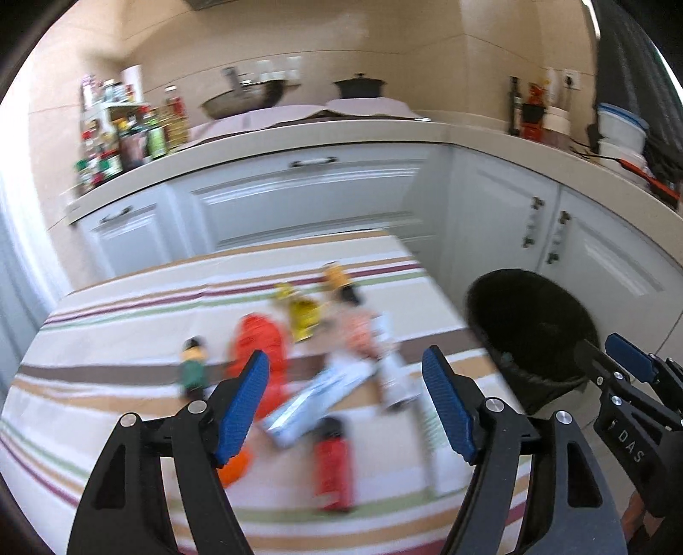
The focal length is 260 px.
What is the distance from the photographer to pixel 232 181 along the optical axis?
590 mm

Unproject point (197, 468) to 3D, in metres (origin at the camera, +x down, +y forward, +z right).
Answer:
(0.046, 0.046, -0.037)

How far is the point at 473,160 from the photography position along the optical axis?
0.594 metres

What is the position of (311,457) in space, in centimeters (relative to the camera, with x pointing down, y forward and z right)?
(12.1, 15.6, -2.4)

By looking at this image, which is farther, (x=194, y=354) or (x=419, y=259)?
(x=419, y=259)

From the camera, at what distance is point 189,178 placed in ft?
1.790

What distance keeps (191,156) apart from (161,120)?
40.3cm

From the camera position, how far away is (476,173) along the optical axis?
0.601 meters

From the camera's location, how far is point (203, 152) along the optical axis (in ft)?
1.679

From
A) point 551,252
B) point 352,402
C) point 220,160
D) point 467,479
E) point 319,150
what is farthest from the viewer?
point 319,150

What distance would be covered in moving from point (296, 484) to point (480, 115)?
39.68 inches

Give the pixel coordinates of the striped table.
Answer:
(128, 350)

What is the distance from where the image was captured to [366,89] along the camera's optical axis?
72.3 centimetres

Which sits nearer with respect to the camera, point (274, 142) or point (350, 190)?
point (274, 142)

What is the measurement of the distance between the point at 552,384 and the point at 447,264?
667mm

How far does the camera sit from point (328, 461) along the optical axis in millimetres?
138

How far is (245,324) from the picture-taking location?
215 mm

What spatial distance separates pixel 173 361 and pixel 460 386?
268mm
